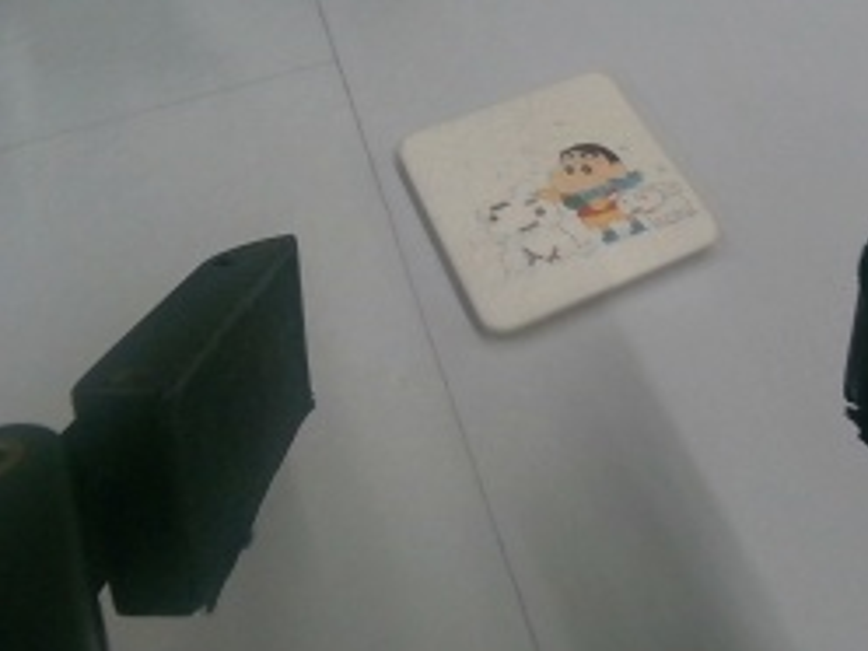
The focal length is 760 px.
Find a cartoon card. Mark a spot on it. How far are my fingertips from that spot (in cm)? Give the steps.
Where the fingertips would meet: pixel (569, 285), depth ≈ 11.2 cm
Cartoon card: pixel (558, 204), depth ≈ 17.0 cm
Forward = object depth − fingertip depth = 17.0 − 11.2 = 5.8 cm
Right of the fingertips ≈ 0.2 cm
Down from the fingertips ≈ -1.5 cm
Straight-line distance = √(forward² + right² + down²) = √(5.8² + 0.2² + (-1.5)²) = 6.0 cm
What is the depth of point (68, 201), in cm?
17.9
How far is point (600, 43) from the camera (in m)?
0.20
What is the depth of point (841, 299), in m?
0.16
